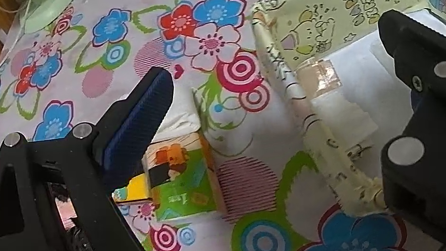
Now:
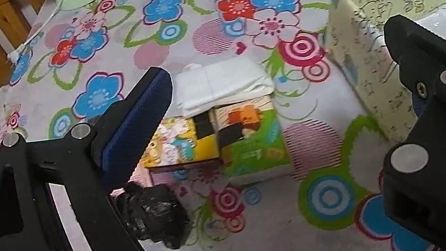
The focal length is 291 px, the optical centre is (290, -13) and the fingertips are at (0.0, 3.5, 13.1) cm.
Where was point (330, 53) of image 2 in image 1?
[266, 79]
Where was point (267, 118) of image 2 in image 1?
[193, 158]
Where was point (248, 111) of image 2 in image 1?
[174, 150]
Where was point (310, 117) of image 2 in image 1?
[245, 153]
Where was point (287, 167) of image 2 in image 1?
[213, 213]
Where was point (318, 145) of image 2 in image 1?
[252, 186]
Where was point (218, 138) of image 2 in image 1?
[149, 178]
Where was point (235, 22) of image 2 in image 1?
[175, 41]
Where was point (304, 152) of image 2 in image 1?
[237, 193]
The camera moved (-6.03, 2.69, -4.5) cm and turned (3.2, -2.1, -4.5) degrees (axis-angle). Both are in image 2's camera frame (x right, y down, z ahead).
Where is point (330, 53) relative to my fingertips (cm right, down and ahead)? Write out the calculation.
Match in image 1: (266, 79)
Lens distortion: small
With the camera's turn undone = (266, 79) rotated by (-3.2, 2.1, 4.5) degrees = (268, 95)
Parallax in x = 268 − 330 = -62 px
Pixels from centre = 268 − 290 = -22 px
Depth = (focal length × move right − pixels from centre × move ahead) ÷ parallax = (291 × (-6.03) − (-22) × (-4.5)) ÷ (-62) = (-1754.73 − 99) ÷ (-62) = -1853.73 ÷ (-62) = 29.9 cm
Right of the camera ≈ 4.2 cm
Down from the camera ≈ 6.9 cm
Offset = (right, down, depth) − fingertips = (4.2, 6.9, 29.9) − (0.0, 3.5, 13.1) = (4.2, 3.4, 16.8) cm
Between the fingers? no
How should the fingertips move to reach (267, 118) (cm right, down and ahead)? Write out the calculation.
Match in image 1: (193, 158)
Lens distortion: too large to triangulate
Depth by eye ≈ 22.9 cm
Right of the camera ≈ -1.9 cm
Down from the camera ≈ 11.1 cm
Offset = (right, down, depth) − fingertips = (-1.9, 11.1, 22.9) − (0.0, 3.5, 13.1) = (-1.9, 7.6, 9.8) cm
Between the fingers? no
